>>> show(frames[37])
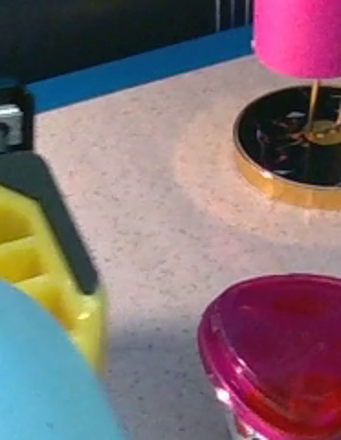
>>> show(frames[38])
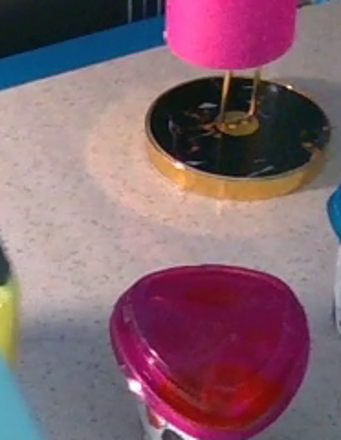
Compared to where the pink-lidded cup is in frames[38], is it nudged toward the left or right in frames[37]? Right
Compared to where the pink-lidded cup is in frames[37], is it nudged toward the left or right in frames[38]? Left
